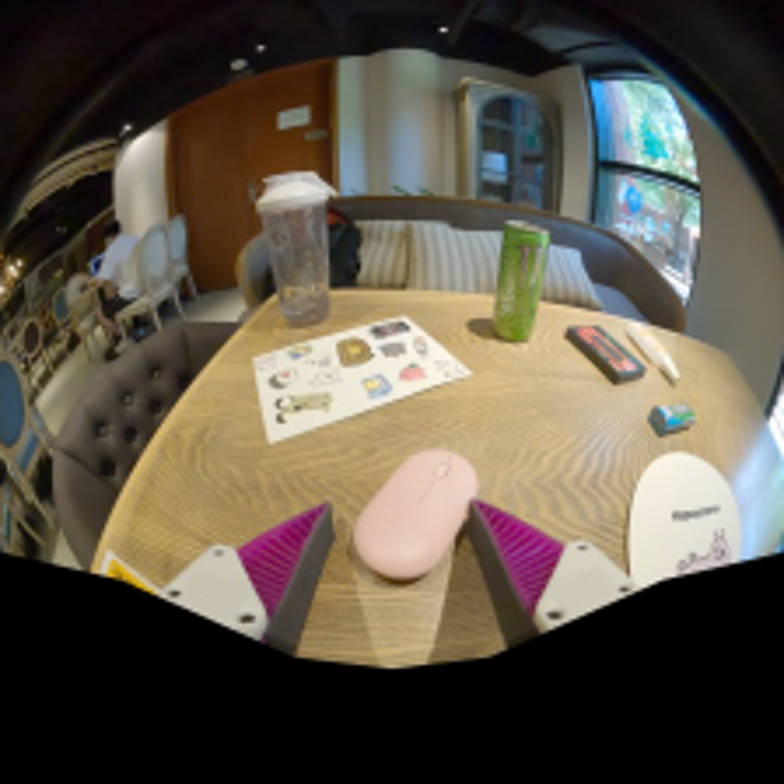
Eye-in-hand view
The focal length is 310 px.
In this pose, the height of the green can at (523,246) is 0.145m.
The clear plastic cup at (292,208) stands 0.203m high.
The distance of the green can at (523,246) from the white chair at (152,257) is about 2.546m.
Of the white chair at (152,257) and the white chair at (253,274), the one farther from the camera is the white chair at (152,257).
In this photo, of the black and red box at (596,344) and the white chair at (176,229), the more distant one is the white chair.
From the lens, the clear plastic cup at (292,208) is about 0.302m away.
